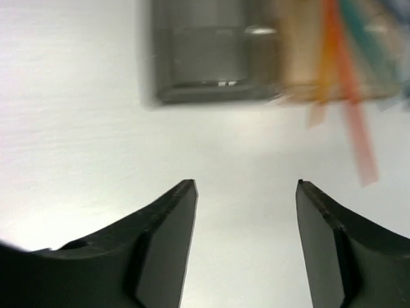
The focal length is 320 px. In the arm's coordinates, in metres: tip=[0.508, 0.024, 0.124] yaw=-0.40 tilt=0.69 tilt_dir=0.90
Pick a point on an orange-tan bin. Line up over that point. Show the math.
Orange-tan bin: pixel (300, 56)
Where the gripper would land: (216, 141)
Error right in the image ≈ 0.071 m
Error up in the image ≈ 0.068 m
Image right, in the arm's axes = (cos(yaw), sin(yaw)) = (cos(-0.40), sin(-0.40)) = (0.921, -0.389)
Image up, in the arm's axes = (-sin(yaw), cos(yaw)) = (0.389, 0.921)
Move = error right * image right + error up * image up = 0.071 * (0.921, -0.389) + 0.068 * (0.389, 0.921) = (0.092, 0.035) m
New position = tip + move = (0.508, 0.024) + (0.092, 0.035) = (0.600, 0.059) m
Length of the move = sqrt(0.092^2 + 0.035^2) = 0.098 m
Lined up to begin with (within 0.02 m)? 0.098 >= 0.02, so no
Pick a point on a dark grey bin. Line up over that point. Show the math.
Dark grey bin: pixel (203, 40)
Where the gripper would land: (216, 141)
Error right in the image ≈ -0.008 m
Error up in the image ≈ 0.080 m
Image right, in the arm's axes = (cos(yaw), sin(yaw)) = (cos(-0.40), sin(-0.40)) = (0.921, -0.389)
Image up, in the arm's axes = (-sin(yaw), cos(yaw)) = (0.389, 0.921)
Move = error right * image right + error up * image up = -0.008 * (0.921, -0.389) + 0.080 * (0.389, 0.921) = (0.024, 0.077) m
New position = tip + move = (0.508, 0.024) + (0.024, 0.077) = (0.532, 0.101) m
Length of the move = sqrt(0.024^2 + 0.077^2) = 0.081 m
Lined up to begin with (within 0.02 m)? 0.081 >= 0.02, so no
